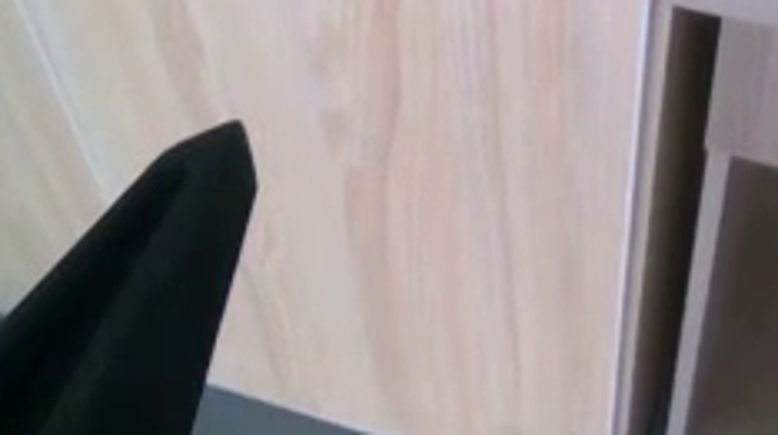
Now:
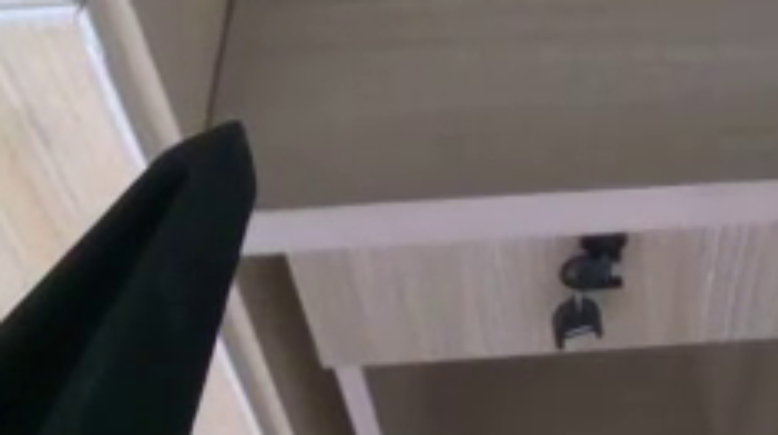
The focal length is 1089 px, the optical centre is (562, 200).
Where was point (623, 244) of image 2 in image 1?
out of view
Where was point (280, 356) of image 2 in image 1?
[671, 128]
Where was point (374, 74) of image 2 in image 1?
out of view
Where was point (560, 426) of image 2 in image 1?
out of view
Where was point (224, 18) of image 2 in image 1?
out of view
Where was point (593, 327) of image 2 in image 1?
out of view
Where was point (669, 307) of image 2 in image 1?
out of view
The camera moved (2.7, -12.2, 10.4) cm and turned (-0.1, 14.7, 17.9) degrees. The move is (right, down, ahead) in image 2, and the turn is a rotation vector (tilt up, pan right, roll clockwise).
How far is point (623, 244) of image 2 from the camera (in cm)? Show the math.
Same point in image 1: out of view, so can't triangulate
Depth ≈ 50.1 cm
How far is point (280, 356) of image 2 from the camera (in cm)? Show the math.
Same point in image 1: (671, 128)
Lens distortion: small
Without the rotation = (671, 128) rotated by (0.1, -14.7, -17.9) degrees = (366, 139)
Disparity in y = 139 - 356 = -217 px
Pixels from centre = 139 - 200 = -61 px
Depth = (focal length × move down - pixels from centre × move ahead) / disparity = (1089 × (-12.2) - (-61) × 10.4) / (-217) = (-13285.8 - (-634.4)) / (-217) = -12651.4 / (-217) = 58.3 cm
